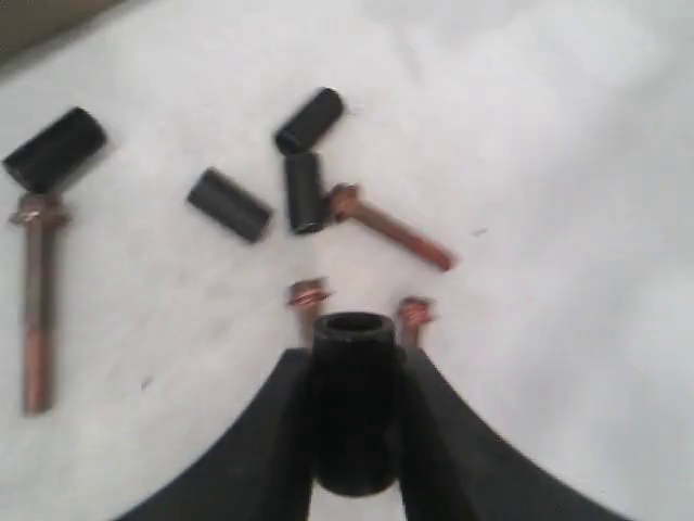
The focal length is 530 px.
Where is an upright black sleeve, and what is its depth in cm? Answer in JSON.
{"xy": [354, 418], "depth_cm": 10.4}
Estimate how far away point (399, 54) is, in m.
0.380
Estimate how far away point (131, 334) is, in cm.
25.4
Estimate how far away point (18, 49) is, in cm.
27.2
